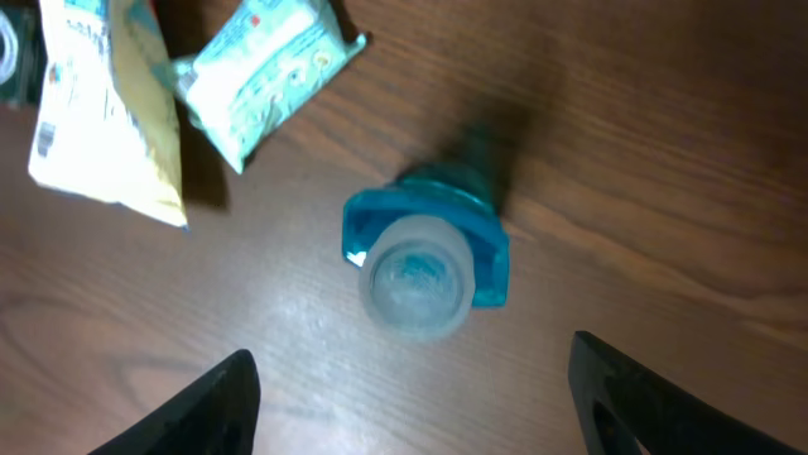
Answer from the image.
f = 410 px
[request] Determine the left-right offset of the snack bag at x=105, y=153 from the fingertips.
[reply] left by 17.9 cm
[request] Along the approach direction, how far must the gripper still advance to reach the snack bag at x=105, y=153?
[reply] 16.7 cm
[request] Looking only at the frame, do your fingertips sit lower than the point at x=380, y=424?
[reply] no
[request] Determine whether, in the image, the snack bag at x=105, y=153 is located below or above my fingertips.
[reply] above
